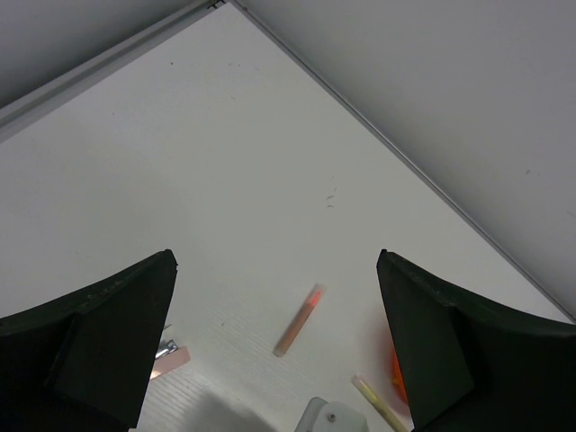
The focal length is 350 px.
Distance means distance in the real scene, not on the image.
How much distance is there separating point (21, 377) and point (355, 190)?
0.582 meters

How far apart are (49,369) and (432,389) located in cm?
9.4

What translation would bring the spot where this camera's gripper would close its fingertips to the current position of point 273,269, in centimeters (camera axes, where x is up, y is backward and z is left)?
(-5.2, -32.0, 1.7)

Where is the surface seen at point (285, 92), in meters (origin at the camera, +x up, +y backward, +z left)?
(0.222, -0.629, 0.010)

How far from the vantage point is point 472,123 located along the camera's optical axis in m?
0.704

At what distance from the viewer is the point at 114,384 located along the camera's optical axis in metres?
0.100

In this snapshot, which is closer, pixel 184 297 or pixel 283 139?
pixel 184 297

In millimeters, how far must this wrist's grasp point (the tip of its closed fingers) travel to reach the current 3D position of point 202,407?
289

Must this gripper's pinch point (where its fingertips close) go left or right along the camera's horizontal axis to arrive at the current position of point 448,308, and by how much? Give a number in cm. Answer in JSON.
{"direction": "right", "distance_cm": 4.5}

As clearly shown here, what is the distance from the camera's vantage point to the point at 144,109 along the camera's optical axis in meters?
0.467

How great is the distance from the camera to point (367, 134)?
0.705 meters

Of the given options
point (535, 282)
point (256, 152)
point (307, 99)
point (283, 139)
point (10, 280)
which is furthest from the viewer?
point (535, 282)

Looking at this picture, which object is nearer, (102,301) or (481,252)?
(102,301)

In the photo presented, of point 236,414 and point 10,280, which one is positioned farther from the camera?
point 236,414

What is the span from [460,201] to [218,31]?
64.9cm

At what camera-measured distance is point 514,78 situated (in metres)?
0.621

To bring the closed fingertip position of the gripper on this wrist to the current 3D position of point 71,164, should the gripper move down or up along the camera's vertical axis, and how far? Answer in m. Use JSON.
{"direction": "up", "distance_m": 0.077}

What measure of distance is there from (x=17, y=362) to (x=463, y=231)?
79.4 cm

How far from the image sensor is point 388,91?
0.726 metres

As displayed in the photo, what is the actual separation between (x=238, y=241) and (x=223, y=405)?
19.0 cm

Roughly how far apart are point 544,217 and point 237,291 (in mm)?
735

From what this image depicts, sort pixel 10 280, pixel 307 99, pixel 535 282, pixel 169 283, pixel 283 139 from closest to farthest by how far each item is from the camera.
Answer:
pixel 169 283 < pixel 10 280 < pixel 283 139 < pixel 307 99 < pixel 535 282

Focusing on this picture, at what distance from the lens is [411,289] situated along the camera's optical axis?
0.110 metres

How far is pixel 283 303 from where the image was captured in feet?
1.501

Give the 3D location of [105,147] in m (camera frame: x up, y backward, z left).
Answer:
(0.083, -0.419, 0.222)

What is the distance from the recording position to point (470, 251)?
2.383ft

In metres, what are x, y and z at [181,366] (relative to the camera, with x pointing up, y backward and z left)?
(-0.157, -0.366, 0.115)
